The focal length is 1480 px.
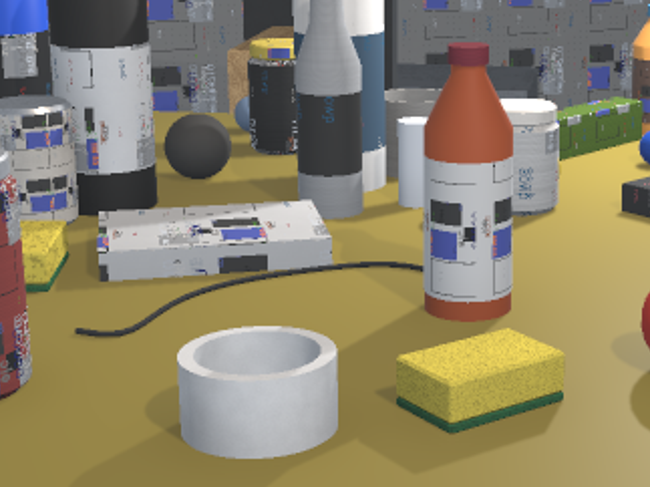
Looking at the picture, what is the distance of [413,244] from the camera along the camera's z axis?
50.73 inches

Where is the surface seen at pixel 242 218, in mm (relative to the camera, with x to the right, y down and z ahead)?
(-70, -22, 1291)

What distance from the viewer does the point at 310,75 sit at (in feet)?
4.407

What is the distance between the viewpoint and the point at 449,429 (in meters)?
0.893

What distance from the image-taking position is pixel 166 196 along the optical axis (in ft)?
4.824

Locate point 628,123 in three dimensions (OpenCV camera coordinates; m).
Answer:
(0.343, -0.136, 1.657)

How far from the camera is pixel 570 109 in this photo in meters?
1.623

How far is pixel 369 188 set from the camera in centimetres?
147.2

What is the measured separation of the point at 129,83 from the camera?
1379 mm

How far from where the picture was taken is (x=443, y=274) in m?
1.087
